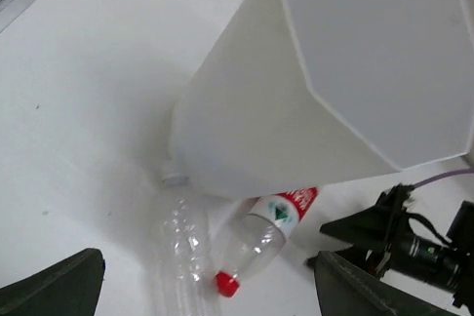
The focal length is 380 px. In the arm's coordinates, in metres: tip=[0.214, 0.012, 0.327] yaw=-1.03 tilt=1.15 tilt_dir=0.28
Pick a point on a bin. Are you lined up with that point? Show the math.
Bin: at (306, 104)
Going straight down, the gripper lands at: (75, 278)
Offset right in the image ≈ 0.087 m
Offset up in the image ≈ 0.103 m
Image right, in the arm's axes = (cos(yaw), sin(yaw)) = (cos(-1.03), sin(-1.03)) = (0.515, -0.857)
Image up, in the arm's axes = (-sin(yaw), cos(yaw)) = (0.857, 0.515)
Move = offset right × image right + offset up × image up = 0.087 × (0.515, -0.857) + 0.103 × (0.857, 0.515) = (0.133, -0.022) m
New position = tip + move = (0.214, 0.012) + (0.133, -0.022) = (0.347, -0.010) m
Distance to move = √(0.133² + (-0.022)²) = 0.135 m
Lined up (within 0.02 m)? 0.135 ≥ 0.02, so no
